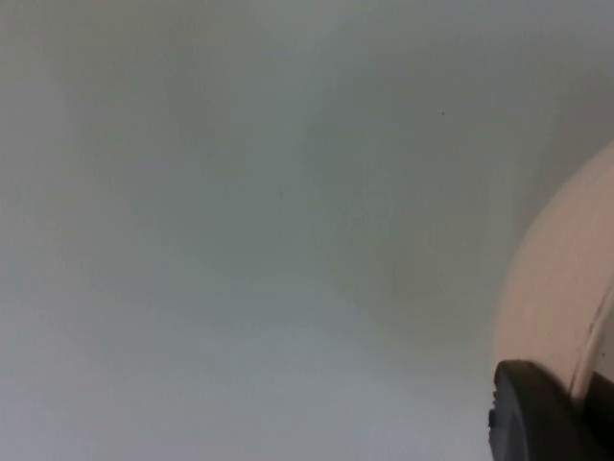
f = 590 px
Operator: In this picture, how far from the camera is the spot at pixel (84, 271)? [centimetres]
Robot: 22.2
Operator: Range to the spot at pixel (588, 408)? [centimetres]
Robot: 10.2
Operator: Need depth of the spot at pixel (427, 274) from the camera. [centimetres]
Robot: 23.5
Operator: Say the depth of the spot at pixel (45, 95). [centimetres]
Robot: 21.8
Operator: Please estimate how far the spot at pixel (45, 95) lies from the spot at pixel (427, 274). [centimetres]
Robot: 15.9
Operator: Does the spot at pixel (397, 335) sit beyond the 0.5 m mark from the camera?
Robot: Nope.
